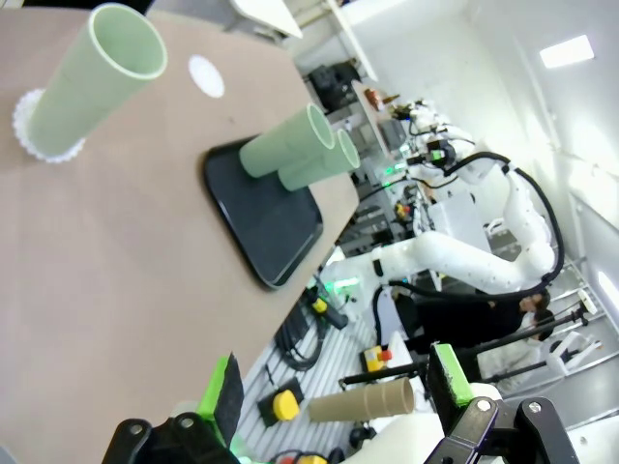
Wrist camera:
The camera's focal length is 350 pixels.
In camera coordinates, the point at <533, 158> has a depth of 4.193 meters.
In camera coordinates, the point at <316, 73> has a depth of 3.105 meters.
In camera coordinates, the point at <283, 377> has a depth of 0.765 meters.
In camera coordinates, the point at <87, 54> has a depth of 0.209 meters.
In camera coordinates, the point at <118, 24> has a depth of 0.252 meters.
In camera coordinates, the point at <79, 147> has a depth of 0.339 meters.
